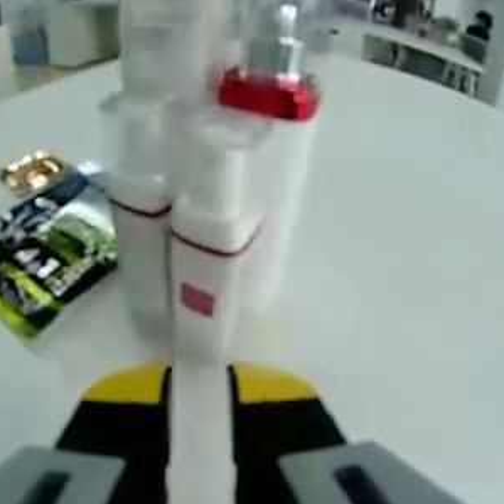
More than 4 centimetres wide: is that true of the white bottle at (216, 216)? Answer yes or no.
No.
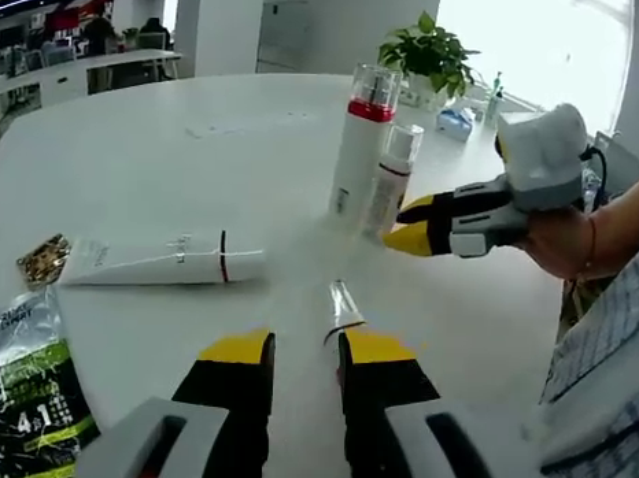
More than 6 centimetres wide: is that true of the tall red-collared bottle at (366, 121)? Answer yes or no.
No.
